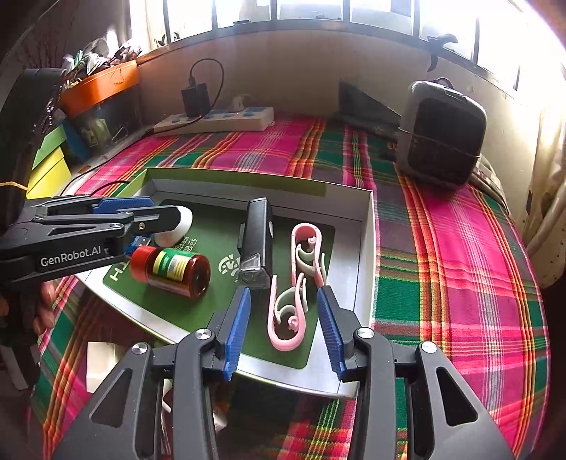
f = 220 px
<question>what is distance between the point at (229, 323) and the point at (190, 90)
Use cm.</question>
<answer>Approx. 42.9 centimeters.</answer>
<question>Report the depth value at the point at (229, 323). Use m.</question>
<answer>Approx. 0.085 meters.</answer>
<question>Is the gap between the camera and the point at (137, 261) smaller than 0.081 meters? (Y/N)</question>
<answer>N.</answer>
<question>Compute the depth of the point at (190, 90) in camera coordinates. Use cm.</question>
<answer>Approx. 32.4 centimeters.</answer>
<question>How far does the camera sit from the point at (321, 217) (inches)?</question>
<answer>Approx. 7.5 inches.</answer>
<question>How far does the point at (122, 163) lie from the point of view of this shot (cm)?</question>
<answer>Approx. 31.8 centimeters.</answer>
